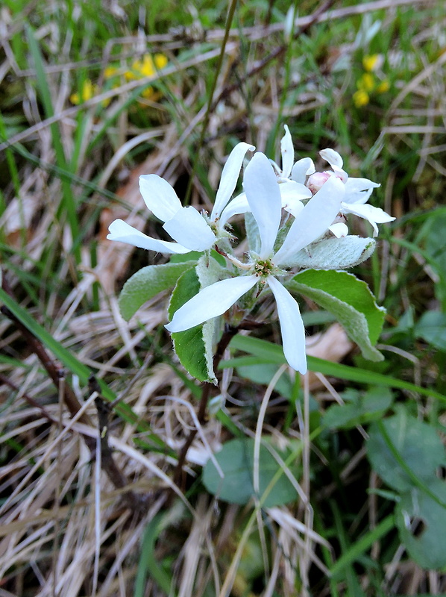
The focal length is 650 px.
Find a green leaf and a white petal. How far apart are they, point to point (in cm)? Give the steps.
Green leaf: at (194, 335), depth ≈ 13.4 cm
White petal: at (263, 200), depth ≈ 12.7 cm
Offset across the image ≈ 3.0 cm
Depth offset = 13.4 − 12.7 = 0.7 cm
Straight-line distance = √(offset across the image² + depth offset²) = √(3.0² + 0.7²) = 3.1 cm
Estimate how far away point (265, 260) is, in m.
0.137
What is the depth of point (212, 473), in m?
0.200
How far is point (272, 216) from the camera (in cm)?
12.9
